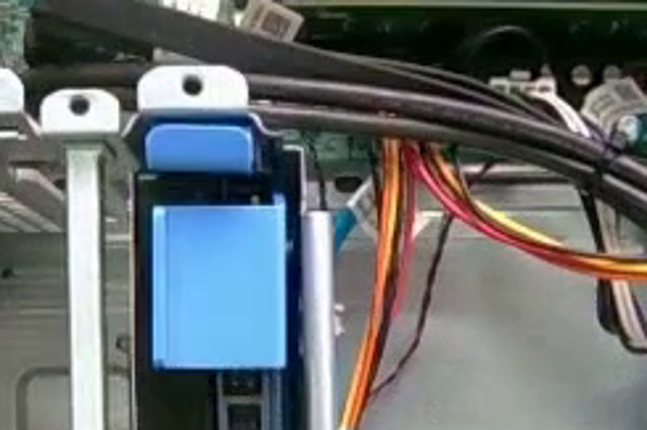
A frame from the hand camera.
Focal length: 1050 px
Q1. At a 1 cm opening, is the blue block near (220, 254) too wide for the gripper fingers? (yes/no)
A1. yes

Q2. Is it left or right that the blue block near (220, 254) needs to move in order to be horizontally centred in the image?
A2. right

